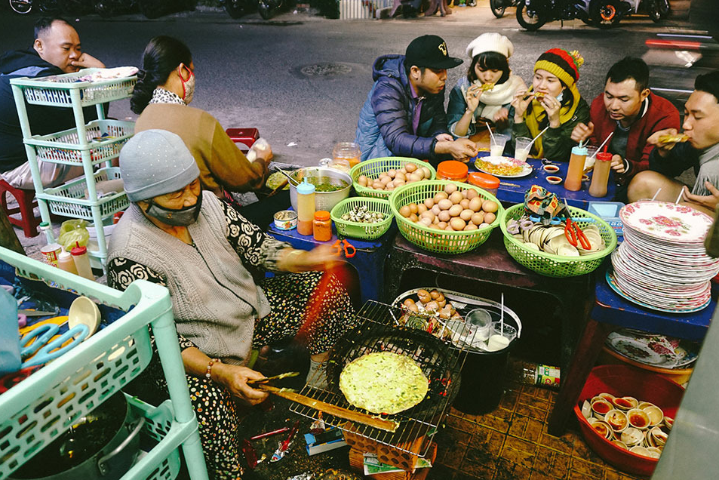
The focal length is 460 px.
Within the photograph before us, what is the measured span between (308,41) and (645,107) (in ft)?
33.1

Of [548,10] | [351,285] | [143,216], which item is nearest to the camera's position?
[143,216]

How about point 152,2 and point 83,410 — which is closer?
point 83,410

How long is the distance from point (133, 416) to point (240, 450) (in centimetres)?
129

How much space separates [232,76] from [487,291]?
27.7 ft

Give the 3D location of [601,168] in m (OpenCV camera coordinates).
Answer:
(1.63, -0.48, 3.12)

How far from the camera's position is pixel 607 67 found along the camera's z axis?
7.65 meters

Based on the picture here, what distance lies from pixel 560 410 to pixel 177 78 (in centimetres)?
325

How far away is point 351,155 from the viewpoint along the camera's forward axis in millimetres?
3859

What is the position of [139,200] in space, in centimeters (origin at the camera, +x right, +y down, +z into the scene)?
(-96, -17, 203)

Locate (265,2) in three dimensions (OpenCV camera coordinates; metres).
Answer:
(-2.93, -7.36, 14.43)

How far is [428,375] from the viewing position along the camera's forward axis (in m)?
2.31

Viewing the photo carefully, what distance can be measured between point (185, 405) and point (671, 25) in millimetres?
7783

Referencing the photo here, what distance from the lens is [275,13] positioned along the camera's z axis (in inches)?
586

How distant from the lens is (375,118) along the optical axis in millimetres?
4051

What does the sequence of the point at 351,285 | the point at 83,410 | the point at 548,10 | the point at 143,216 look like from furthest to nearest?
the point at 548,10
the point at 351,285
the point at 143,216
the point at 83,410

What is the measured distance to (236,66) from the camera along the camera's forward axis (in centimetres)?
1063

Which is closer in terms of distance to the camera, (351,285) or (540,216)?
(540,216)

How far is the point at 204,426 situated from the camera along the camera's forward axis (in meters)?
1.95

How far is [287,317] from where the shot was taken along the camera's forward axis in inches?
106

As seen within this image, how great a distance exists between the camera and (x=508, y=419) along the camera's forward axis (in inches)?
110

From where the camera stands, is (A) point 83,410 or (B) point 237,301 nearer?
(A) point 83,410

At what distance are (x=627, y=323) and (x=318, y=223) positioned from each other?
1.76 meters
